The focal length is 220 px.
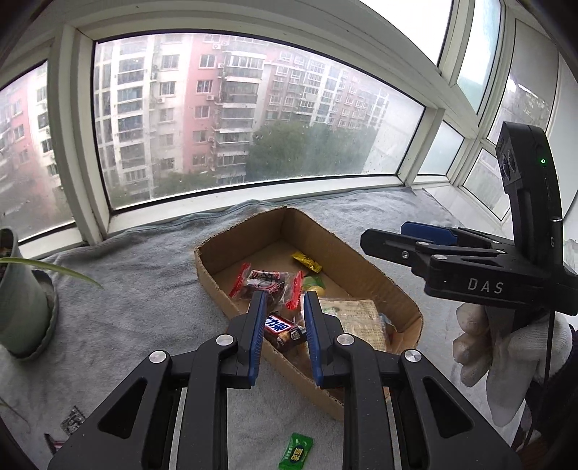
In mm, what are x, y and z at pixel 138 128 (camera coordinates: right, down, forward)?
(-213, -163, 243)

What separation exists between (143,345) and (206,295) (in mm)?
106

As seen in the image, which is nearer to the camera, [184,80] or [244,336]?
[244,336]

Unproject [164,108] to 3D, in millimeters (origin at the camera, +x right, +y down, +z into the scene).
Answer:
(-174, -191, 246)

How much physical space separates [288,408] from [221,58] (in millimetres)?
455

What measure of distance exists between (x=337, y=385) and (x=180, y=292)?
0.25 metres

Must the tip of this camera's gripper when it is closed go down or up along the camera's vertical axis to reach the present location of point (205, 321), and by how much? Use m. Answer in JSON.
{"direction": "down", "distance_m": 0.062}

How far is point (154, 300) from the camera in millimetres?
240

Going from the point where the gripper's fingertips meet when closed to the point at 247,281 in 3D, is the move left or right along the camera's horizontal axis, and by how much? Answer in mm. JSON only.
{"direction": "left", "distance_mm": 44}

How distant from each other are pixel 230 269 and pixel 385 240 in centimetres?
22.1

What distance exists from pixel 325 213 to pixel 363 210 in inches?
4.45

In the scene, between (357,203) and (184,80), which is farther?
(357,203)

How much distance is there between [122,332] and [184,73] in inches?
13.72

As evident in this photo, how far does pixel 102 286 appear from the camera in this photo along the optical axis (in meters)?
0.23

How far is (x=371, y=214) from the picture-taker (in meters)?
0.50

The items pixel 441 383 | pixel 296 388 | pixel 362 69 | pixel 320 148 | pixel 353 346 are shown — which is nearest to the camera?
pixel 441 383

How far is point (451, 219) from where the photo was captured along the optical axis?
0.64m

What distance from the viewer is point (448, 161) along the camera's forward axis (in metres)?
0.94

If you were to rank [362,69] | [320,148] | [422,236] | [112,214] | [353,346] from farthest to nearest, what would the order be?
[320,148]
[362,69]
[112,214]
[422,236]
[353,346]

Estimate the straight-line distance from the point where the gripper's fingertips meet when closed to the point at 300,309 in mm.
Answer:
117

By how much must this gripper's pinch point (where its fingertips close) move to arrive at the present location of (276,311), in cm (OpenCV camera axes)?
(-0.9, 4.8, 12.0)

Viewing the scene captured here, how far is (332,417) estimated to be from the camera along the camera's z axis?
183 millimetres

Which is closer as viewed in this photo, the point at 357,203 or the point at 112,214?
the point at 112,214

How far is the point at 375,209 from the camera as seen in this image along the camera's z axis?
52.5cm

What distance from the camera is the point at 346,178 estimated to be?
572 millimetres

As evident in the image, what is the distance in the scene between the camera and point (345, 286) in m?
0.32

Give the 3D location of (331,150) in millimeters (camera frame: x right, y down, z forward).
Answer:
(109, -209, 483)
